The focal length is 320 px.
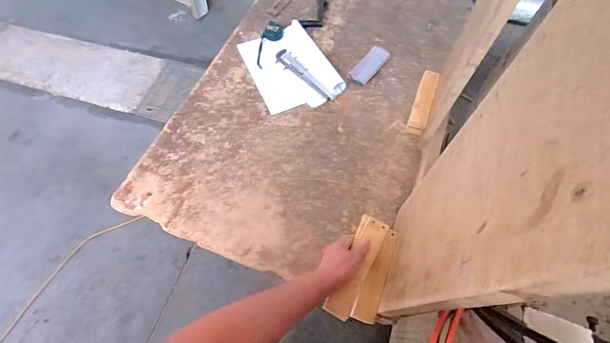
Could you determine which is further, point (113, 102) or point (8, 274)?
point (113, 102)

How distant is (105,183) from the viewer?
5.162 ft

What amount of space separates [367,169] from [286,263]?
31.2cm

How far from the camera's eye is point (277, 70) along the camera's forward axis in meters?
0.965

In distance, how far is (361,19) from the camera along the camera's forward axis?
1.040m

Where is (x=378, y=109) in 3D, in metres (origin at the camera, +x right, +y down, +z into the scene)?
(0.206, -0.175, 0.890)

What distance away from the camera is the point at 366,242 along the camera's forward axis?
0.557 meters

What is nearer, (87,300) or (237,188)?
(237,188)

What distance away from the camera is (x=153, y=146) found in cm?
84.8

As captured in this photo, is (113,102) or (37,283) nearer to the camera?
(37,283)

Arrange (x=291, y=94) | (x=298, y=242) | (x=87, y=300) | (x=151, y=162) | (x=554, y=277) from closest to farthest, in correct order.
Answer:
1. (x=554, y=277)
2. (x=298, y=242)
3. (x=151, y=162)
4. (x=291, y=94)
5. (x=87, y=300)

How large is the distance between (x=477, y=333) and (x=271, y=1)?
1104mm

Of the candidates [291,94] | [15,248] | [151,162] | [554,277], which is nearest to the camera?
[554,277]

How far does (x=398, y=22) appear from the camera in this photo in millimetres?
1029

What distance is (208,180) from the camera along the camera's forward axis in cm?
80.6

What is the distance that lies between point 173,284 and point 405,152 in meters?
1.095

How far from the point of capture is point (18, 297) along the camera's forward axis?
1.287 metres

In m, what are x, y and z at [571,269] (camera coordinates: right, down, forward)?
(0.131, 0.048, 0.155)

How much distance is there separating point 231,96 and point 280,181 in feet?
1.034

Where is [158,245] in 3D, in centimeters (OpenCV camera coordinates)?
(-64.7, 32.7, 140.3)

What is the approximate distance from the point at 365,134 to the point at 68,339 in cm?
136.6

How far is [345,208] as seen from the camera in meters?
0.763

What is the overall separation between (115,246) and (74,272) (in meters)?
0.169
